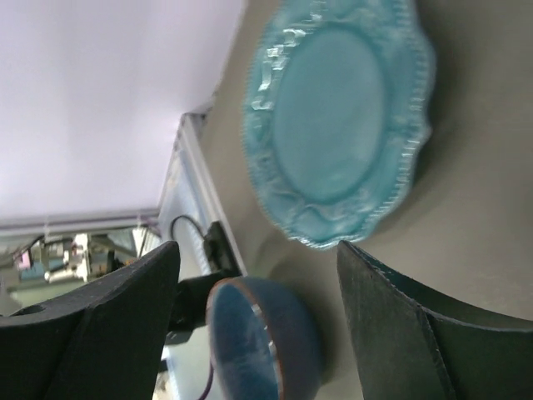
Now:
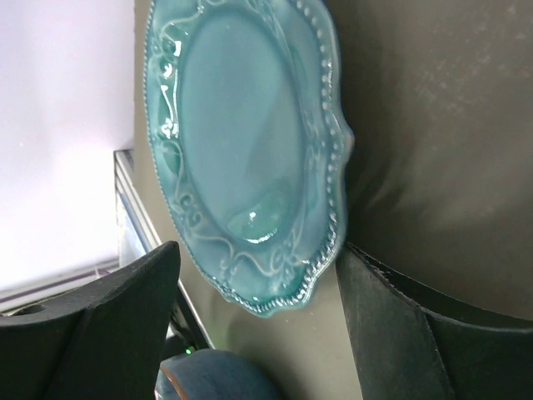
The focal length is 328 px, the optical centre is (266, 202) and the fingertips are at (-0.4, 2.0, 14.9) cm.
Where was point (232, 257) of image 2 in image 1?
[301, 207]
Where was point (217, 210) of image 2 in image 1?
[294, 171]
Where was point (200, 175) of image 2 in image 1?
[283, 142]
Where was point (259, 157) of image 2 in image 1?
[344, 135]
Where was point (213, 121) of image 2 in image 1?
[309, 104]
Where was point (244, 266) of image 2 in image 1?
[311, 213]
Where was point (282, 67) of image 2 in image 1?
[380, 76]
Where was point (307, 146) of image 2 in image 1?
[389, 131]
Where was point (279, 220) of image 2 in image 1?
[351, 181]
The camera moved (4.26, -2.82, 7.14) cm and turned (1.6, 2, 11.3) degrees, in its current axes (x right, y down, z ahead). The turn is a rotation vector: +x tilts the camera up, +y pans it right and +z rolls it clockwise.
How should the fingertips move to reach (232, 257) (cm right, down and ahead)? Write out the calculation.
In image 1: (301, 207)
Lens distortion: small
Corrected for the turn = (301, 207) rotated by (-1.6, -2, -11.3) degrees = (291, 210)
Disparity in x = 291 - 232 = 59 px
Pixels from centre = 291 - 266 = 25 px
Depth = (focal length * move right - pixels from centre * move ahead) / disparity = (328 * 4.26 - 25 * 7.14) / 59 = (1397.28 - 178.5) / 59 = 1218.78 / 59 = 20.7 cm
Right of the camera = (x - centre x) * depth / focal length = (232 - 266) * 20.7 / 328 = -2.1 cm
Down from the camera = (y - centre y) * depth / focal length = (257 - 202) * 20.7 / 328 = 3.5 cm
From the fingertips = (right, down, depth) - fingertips = (-2.1, 3.5, 20.7) - (-0.4, 2.0, 14.9) = (-1.7, 1.5, 5.8) cm
Would closing now pinch that exact spot? no
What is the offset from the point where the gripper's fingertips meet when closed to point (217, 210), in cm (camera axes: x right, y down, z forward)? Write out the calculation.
In image 1: (294, 171)
Lens distortion: small
Corrected for the turn = (294, 171) rotated by (-1.6, -2, -11.3) degrees = (277, 176)
Disparity in x = 277 - 217 = 60 px
Pixels from centre = 277 - 266 = 11 px
Depth = (focal length * move right - pixels from centre * move ahead) / disparity = (328 * 4.26 - 11 * 7.14) / 60 = (1397.28 - 78.54) / 60 = 1318.74 / 60 = 22.0 cm
Right of the camera = (x - centre x) * depth / focal length = (217 - 266) * 22.0 / 328 = -3.3 cm
Down from the camera = (y - centre y) * depth / focal length = (210 - 202) * 22.0 / 328 = 0.5 cm
From the fingertips = (right, down, depth) - fingertips = (-3.3, 0.5, 22.0) - (-0.4, 2.0, 14.9) = (-2.9, -1.5, 7.1) cm
Would closing now pinch that exact spot? no
